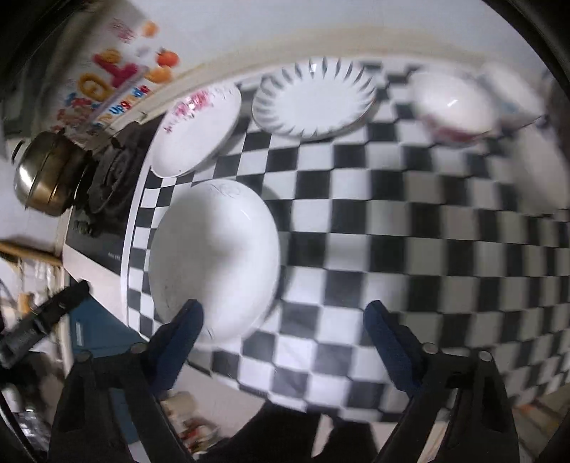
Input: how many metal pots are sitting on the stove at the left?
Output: there is one metal pot on the stove.
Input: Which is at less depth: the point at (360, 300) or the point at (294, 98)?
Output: The point at (360, 300) is nearer the lens.
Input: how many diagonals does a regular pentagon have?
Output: five diagonals
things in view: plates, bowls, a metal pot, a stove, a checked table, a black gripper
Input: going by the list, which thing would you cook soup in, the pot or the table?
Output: pot
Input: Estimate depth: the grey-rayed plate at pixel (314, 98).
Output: Somewhere near 26.4 cm.
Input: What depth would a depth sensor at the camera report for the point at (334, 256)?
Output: It's 21.8 cm away.
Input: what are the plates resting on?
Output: a black and white checked surface
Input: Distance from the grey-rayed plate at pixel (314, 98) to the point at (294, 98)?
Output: It's about 3.0 cm.
